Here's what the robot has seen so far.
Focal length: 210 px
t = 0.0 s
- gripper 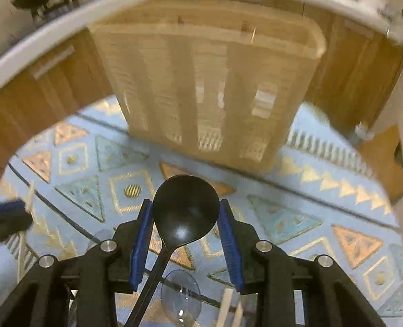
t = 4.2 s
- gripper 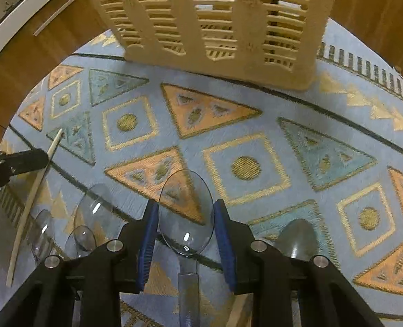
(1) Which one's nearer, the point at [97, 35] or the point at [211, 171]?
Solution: the point at [211, 171]
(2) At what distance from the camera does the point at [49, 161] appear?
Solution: 17 centimetres
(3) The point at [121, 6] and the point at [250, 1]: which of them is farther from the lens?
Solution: the point at [121, 6]
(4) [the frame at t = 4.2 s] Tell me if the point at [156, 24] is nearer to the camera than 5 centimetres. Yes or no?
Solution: no
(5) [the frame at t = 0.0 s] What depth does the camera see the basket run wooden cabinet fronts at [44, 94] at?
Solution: 43 centimetres
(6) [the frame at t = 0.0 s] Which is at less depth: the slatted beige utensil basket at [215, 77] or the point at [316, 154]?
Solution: the slatted beige utensil basket at [215, 77]
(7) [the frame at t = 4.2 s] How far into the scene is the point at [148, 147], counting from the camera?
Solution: 16 centimetres
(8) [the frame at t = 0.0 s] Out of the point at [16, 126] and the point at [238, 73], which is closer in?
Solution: the point at [238, 73]
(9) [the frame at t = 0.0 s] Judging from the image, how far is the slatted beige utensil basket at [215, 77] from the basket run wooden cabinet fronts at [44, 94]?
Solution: 54 centimetres
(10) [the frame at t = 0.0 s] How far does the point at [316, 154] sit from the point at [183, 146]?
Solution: 16 centimetres
